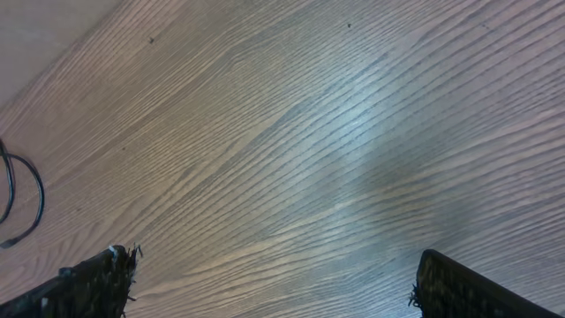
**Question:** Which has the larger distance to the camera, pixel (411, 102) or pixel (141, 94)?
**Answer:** pixel (141, 94)

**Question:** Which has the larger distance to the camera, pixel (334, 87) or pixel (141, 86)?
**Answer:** pixel (141, 86)

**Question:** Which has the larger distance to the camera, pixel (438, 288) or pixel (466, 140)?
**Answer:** pixel (466, 140)

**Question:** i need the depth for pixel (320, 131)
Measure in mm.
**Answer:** about 316 mm

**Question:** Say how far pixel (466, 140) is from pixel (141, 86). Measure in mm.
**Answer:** about 394 mm

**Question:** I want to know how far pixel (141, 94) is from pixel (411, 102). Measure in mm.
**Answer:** about 339 mm

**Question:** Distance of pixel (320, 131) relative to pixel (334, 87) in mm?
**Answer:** about 50 mm

